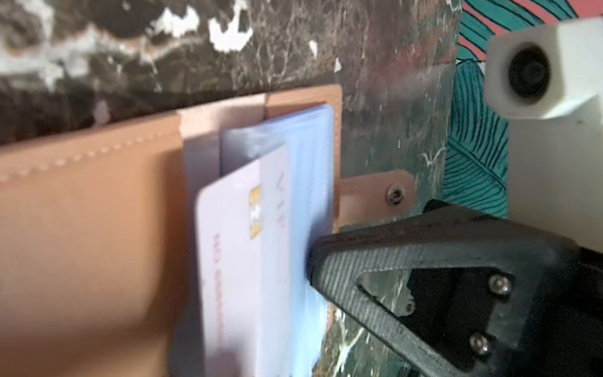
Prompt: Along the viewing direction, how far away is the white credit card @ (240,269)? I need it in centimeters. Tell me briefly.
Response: Maybe 9.7 centimetres.

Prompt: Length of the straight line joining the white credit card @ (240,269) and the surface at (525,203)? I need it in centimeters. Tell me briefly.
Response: roughly 15.0 centimetres

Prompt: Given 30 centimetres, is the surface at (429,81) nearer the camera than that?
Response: no

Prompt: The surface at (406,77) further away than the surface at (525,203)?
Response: yes

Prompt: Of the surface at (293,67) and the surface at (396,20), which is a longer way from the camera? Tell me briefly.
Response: The surface at (396,20), by depth.

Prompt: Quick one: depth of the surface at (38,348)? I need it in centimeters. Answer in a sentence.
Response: It's roughly 5.7 centimetres from the lens.

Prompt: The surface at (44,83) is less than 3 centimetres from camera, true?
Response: no

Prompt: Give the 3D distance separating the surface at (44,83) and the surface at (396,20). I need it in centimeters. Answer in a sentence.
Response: That's roughly 25.2 centimetres.

